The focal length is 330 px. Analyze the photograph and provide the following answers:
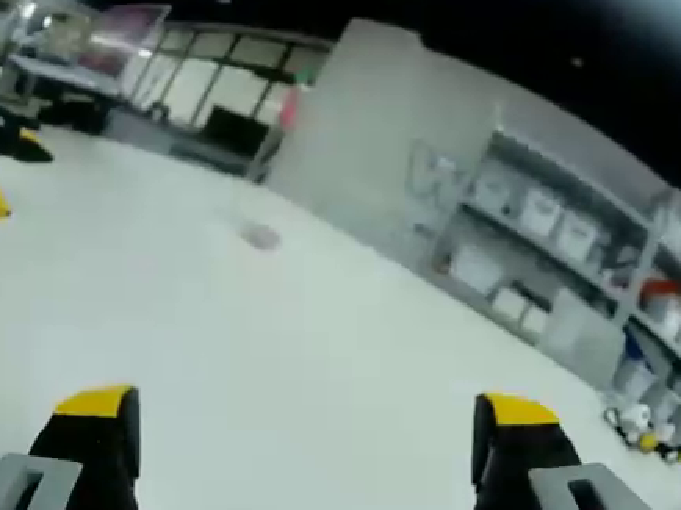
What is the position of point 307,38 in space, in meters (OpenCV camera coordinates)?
(-0.306, -2.504, 3.236)

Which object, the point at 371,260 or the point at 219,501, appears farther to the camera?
the point at 371,260

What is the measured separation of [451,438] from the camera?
27.3cm

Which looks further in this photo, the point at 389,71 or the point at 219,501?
the point at 389,71

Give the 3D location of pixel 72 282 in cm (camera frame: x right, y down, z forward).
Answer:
(-19.9, 2.3, 18.9)

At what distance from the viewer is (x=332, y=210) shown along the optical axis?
290.7 centimetres

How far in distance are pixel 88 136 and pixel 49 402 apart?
2.609 ft

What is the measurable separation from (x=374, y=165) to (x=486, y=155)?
97.0cm

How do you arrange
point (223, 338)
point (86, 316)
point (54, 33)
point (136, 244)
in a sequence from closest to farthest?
point (86, 316), point (223, 338), point (136, 244), point (54, 33)

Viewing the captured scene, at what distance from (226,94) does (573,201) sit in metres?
4.029

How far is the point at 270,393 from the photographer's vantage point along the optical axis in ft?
0.717

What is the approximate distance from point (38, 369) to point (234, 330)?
0.171 m

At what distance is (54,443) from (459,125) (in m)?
3.020

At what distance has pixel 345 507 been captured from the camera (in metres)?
0.150

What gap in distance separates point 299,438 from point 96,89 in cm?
81.8

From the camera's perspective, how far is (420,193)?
8.870ft

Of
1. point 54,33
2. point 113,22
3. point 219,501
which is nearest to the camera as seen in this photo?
point 219,501

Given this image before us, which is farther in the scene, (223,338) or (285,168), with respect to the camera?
(285,168)

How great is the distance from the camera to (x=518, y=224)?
7.834 ft

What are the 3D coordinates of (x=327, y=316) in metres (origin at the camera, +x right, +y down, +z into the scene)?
(-0.015, 0.078, 0.413)

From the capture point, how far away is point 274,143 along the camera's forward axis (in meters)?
3.079

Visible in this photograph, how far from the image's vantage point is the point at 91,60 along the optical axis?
23.71 inches

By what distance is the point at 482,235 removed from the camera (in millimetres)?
2525
